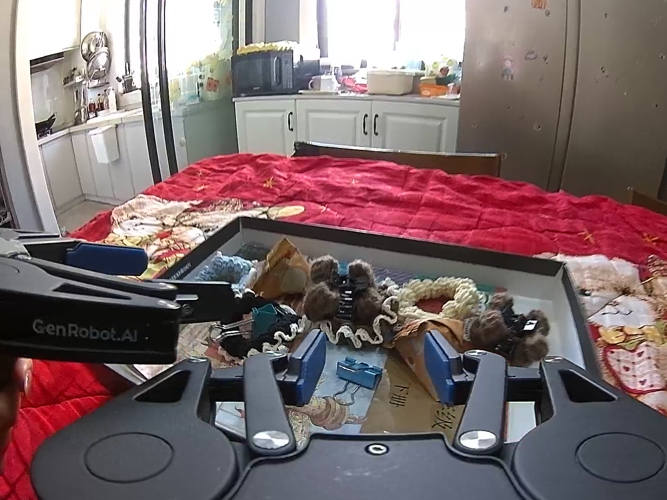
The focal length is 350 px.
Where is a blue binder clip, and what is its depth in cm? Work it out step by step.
Pixel: (359, 372)
Edges: (336, 366), (380, 380)
Size in the image = sqrt((380 - 336)^2 + (380 - 366)^2) = 46 px
Actual size: about 2.9 cm
Depth = focal length * actual size / size in the image = 350 * 2.9 / 46 = 22.1 cm
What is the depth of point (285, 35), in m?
1.978
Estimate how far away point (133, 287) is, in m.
0.101
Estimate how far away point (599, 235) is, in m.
0.402
